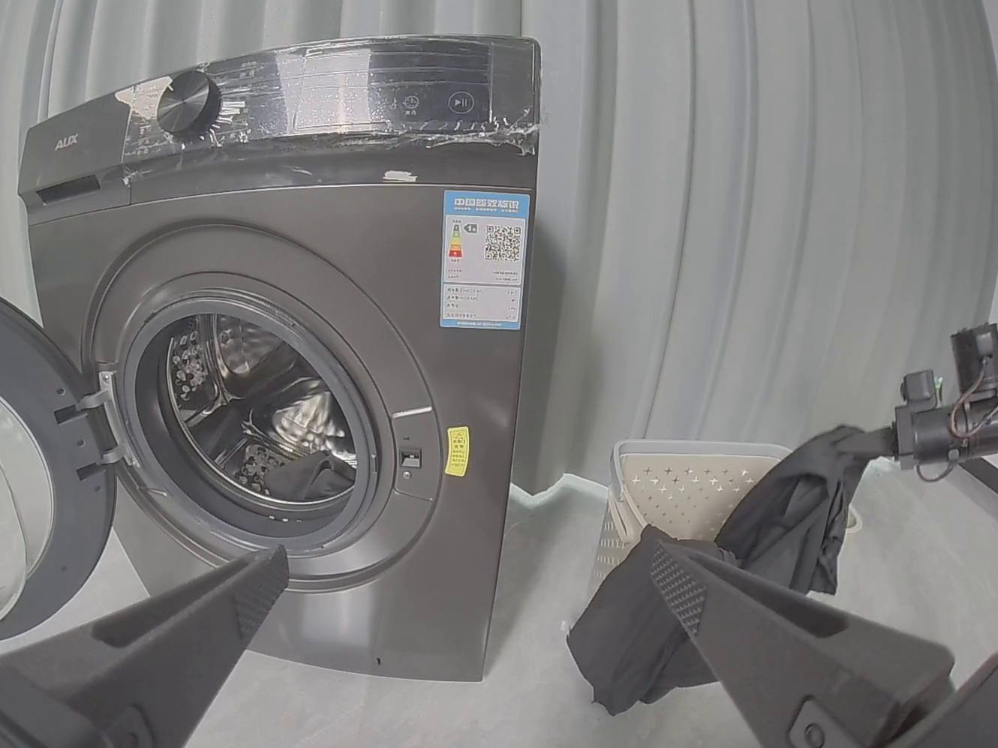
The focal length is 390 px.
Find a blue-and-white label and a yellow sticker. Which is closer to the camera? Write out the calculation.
Blue-and-white label: pixel (485, 226), depth ~ 29.5 cm
Yellow sticker: pixel (459, 442), depth ~ 35.9 cm
Comparison: 29.5 < 35.9
Closer to the camera: blue-and-white label
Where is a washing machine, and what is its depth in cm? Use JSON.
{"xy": [279, 250], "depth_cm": 31.2}
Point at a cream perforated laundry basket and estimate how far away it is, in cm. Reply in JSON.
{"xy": [680, 486], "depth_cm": 63.5}
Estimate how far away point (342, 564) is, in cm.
43.0
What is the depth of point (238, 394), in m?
0.706
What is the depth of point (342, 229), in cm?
30.0
